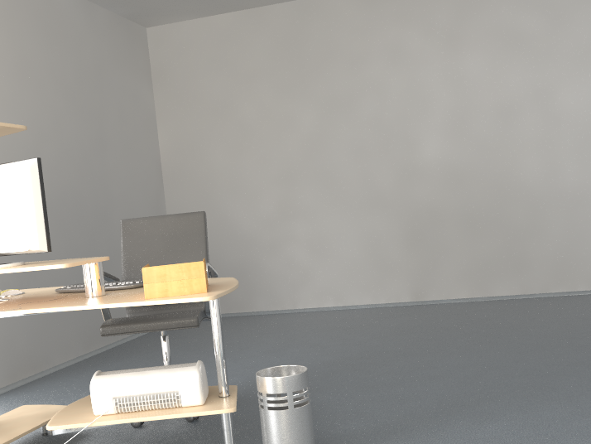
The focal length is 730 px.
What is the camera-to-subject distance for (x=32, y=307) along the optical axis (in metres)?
2.77

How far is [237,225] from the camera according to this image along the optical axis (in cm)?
733

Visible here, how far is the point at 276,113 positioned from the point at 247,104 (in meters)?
0.30

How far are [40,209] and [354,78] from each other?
4.56m

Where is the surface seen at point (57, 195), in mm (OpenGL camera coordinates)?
(-1839, 207, -5650)

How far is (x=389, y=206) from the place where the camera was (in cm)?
694

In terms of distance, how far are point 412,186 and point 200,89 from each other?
7.63 feet

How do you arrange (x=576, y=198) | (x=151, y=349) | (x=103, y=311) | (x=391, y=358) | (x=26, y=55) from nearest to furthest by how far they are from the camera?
(x=103, y=311)
(x=391, y=358)
(x=26, y=55)
(x=151, y=349)
(x=576, y=198)

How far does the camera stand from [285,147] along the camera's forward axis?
23.5 ft

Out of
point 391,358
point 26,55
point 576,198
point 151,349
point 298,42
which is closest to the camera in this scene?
point 391,358

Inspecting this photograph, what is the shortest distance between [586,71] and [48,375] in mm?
5078

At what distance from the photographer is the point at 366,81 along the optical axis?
694 centimetres

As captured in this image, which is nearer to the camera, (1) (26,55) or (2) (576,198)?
(1) (26,55)

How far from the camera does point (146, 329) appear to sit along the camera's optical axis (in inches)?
139

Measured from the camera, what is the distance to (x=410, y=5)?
22.3 ft

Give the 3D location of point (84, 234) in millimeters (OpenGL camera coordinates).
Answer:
(-1726, -98, -5961)

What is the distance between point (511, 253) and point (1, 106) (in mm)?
4437

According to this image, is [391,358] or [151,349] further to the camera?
[151,349]

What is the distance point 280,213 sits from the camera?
721 cm

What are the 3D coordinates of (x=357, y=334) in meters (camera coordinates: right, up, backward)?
(0.48, -0.87, -5.64)

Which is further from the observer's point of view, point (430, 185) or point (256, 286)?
point (256, 286)

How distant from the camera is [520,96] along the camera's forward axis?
6.60m

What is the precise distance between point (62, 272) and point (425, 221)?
10.8 feet
